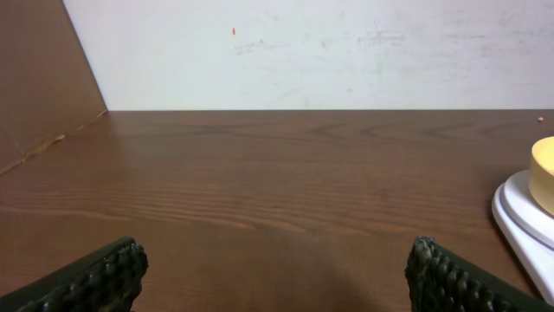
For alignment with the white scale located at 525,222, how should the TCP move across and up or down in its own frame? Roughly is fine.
Right: 23 cm, then down: 10 cm.
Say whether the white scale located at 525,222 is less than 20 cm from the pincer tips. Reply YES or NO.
NO
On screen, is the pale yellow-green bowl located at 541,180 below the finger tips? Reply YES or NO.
NO.
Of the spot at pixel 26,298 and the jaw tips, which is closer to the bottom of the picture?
The spot at pixel 26,298.
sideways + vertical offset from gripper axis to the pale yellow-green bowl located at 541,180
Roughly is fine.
Right: 24 cm, then down: 6 cm.
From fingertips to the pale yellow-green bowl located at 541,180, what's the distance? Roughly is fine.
29 cm.
